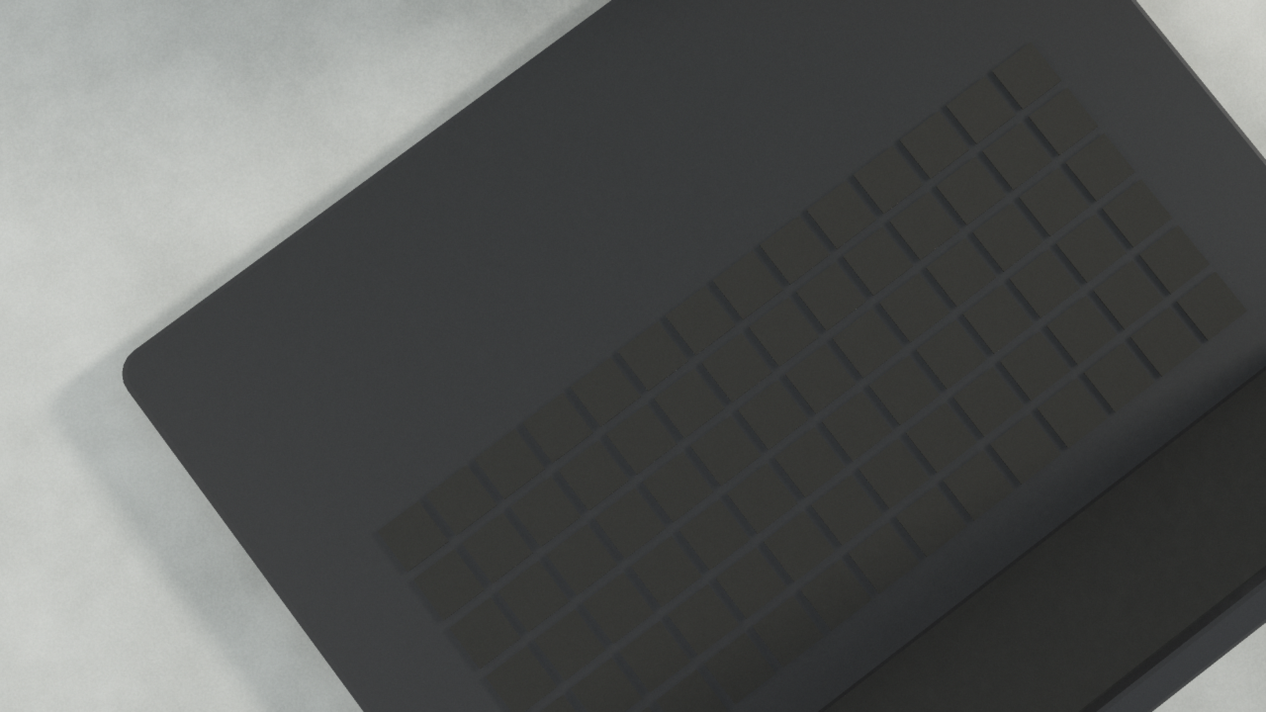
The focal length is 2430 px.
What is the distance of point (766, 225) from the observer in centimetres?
78.2

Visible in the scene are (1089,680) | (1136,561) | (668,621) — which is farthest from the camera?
(668,621)

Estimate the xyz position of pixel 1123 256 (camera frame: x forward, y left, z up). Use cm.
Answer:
(78.0, -15.7, 3.2)

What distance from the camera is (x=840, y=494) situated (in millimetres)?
768

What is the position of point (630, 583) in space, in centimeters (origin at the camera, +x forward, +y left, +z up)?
(76.5, 0.1, -7.2)

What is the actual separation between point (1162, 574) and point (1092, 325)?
163mm

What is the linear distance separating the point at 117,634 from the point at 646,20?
26.1 centimetres

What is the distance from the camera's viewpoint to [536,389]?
0.774 metres

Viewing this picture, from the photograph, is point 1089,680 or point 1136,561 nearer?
point 1089,680

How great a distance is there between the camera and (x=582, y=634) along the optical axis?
0.762 meters

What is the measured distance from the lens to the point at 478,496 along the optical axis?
2.521 ft

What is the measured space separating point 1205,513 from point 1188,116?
18.1 cm

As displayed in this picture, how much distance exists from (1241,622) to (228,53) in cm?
39.9

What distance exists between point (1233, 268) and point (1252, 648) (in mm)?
121

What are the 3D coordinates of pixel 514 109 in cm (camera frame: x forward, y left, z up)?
(78.8, 3.8, 8.0)

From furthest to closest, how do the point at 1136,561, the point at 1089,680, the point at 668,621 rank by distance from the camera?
the point at 668,621 > the point at 1136,561 > the point at 1089,680

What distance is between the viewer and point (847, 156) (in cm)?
78.5

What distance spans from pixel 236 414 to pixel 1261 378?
0.323 meters

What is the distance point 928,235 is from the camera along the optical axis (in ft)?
2.560

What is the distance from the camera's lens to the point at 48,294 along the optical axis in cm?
79.1

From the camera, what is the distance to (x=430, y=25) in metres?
0.804
